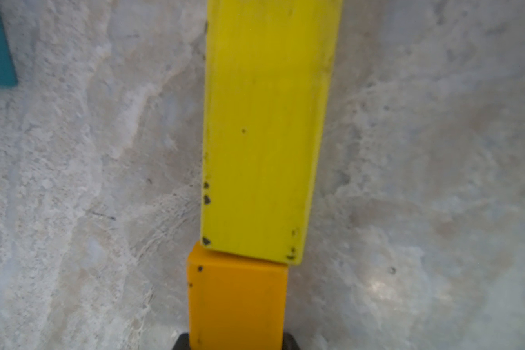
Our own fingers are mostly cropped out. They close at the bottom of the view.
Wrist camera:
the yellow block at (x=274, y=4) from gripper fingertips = 98 mm
